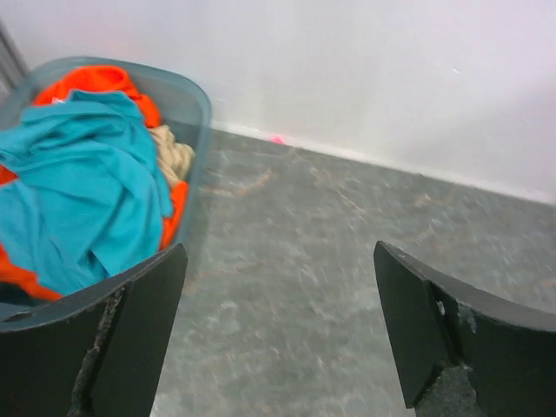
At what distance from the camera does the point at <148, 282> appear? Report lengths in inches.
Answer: 4.2 inches
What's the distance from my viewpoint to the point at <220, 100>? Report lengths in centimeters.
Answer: 53.1 centimeters
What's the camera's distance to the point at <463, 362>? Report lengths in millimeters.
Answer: 75 millimeters
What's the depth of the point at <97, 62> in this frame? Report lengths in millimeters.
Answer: 482 millimeters
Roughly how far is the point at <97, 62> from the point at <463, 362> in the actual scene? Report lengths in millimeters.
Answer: 565 millimeters
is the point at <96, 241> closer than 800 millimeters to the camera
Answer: Yes
